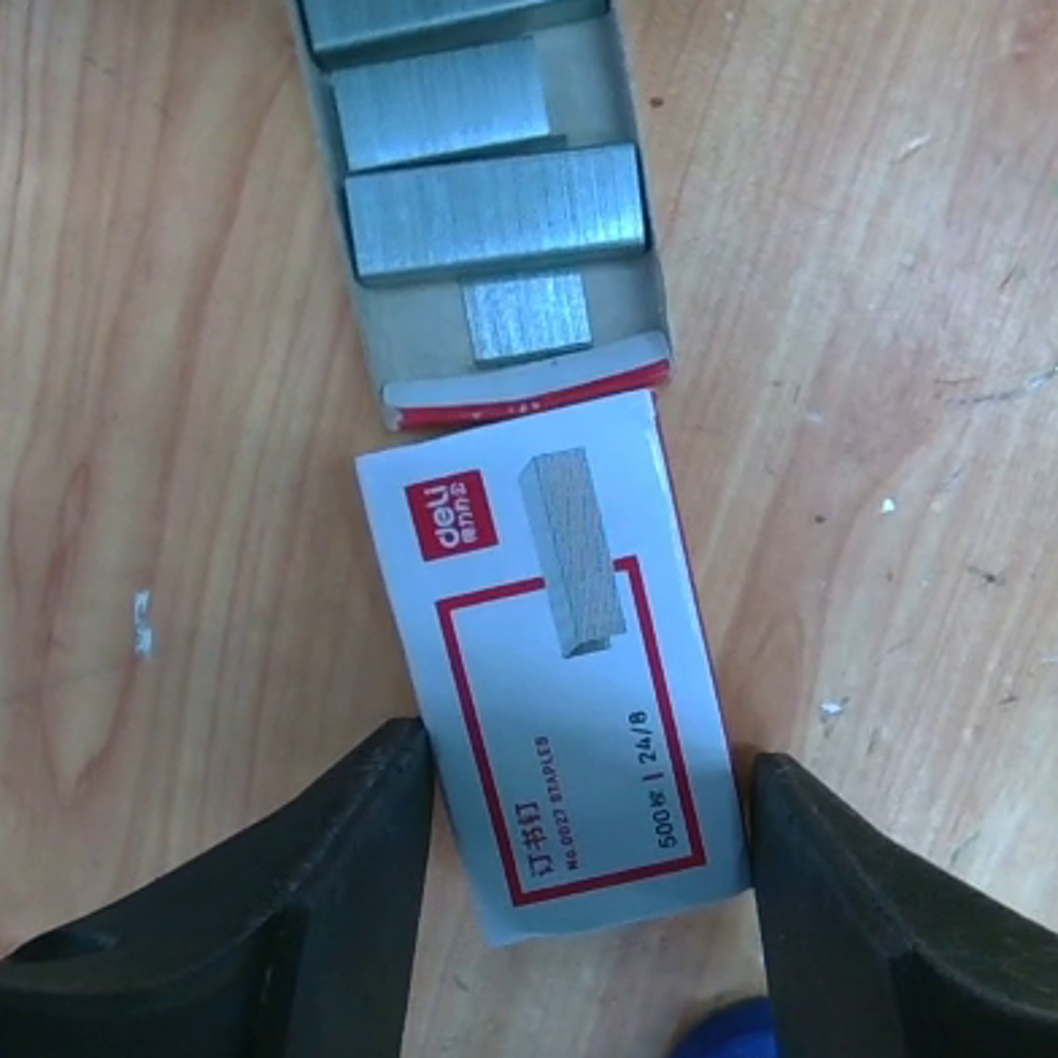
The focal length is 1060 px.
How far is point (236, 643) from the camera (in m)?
0.15
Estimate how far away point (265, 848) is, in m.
0.09
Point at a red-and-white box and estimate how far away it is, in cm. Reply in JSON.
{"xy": [527, 535], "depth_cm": 13.5}
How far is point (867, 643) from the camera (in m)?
0.15
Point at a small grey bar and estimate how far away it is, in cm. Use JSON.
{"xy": [551, 209], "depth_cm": 13.0}
